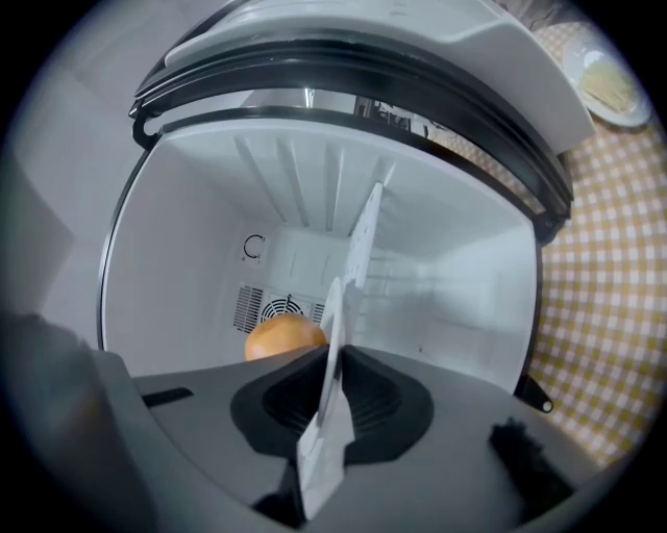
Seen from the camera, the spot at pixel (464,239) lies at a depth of 0.18 m.
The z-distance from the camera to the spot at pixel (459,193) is 0.11 m.
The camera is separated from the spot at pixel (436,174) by 0.10 m.
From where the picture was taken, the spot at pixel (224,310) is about 0.26 m away.
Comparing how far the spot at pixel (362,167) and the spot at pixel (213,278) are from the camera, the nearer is the spot at pixel (362,167).
